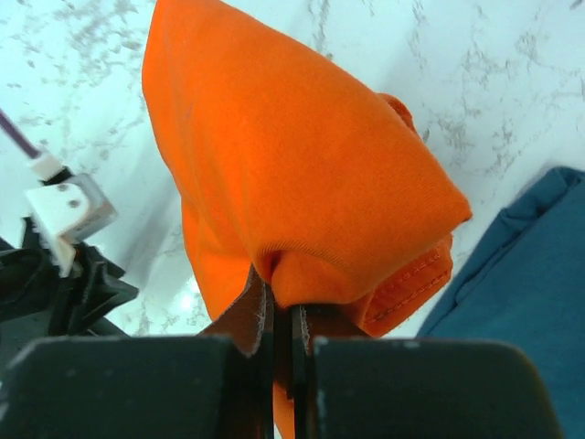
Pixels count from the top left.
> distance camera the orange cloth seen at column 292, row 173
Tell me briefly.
Somewhere near 10.3 centimetres.
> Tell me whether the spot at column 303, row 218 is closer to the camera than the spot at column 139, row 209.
Yes
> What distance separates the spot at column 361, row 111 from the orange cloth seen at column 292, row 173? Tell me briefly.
Straight line: 2.8 centimetres.
